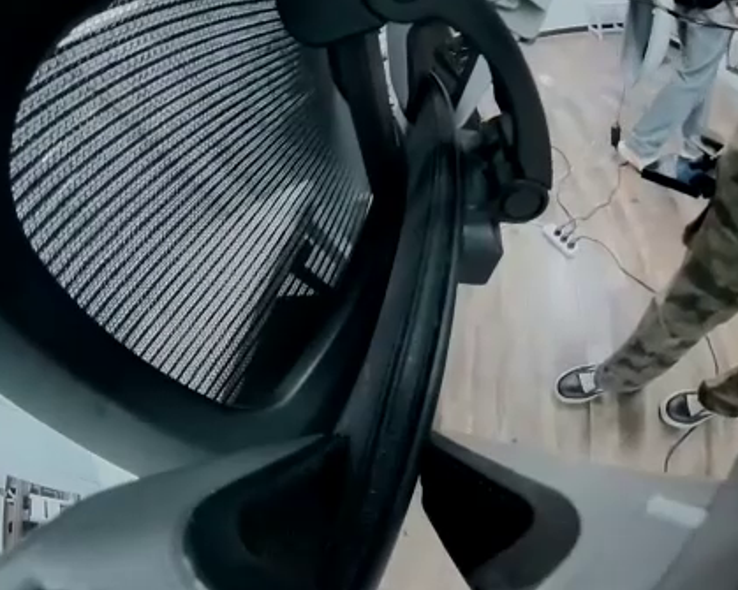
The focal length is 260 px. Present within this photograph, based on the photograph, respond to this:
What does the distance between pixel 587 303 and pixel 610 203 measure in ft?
1.767

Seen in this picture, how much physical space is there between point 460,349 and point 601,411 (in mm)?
525

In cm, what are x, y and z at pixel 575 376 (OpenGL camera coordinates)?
(65.4, -25.3, -69.0)

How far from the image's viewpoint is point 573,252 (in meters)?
0.890

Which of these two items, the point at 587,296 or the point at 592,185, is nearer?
the point at 587,296

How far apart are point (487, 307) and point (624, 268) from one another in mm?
567

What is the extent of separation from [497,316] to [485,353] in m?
0.153

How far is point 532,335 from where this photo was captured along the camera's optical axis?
2.761ft

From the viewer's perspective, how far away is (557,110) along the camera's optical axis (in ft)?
4.264

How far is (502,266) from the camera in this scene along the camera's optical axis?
1024mm

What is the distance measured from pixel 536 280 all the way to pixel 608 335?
0.334 m

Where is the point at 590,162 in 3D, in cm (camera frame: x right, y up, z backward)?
(111.0, 68.6, -102.9)

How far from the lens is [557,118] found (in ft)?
4.143

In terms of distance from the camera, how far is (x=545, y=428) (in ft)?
2.226

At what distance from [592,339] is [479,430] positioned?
49.8 centimetres

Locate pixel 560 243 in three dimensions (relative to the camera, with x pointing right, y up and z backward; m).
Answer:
(0.779, 0.217, -0.932)

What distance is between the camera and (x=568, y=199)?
3.305 ft

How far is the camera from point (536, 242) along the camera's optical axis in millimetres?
997

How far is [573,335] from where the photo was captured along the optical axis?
0.767m

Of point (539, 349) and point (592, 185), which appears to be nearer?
point (539, 349)
